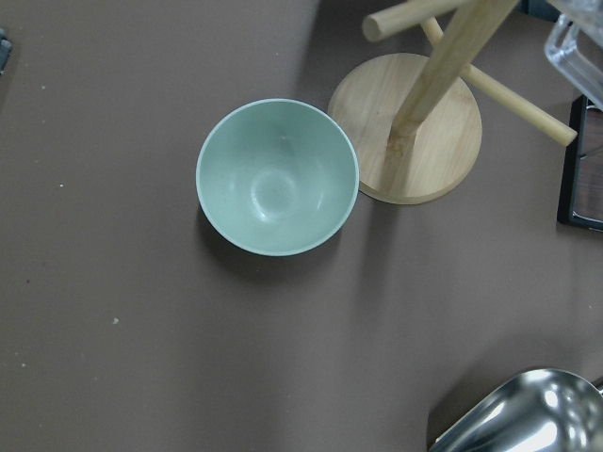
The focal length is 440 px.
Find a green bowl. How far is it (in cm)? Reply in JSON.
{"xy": [277, 164], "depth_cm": 40.6}
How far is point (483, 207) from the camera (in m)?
0.420
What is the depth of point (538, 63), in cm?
44.4
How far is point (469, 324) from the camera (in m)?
0.402
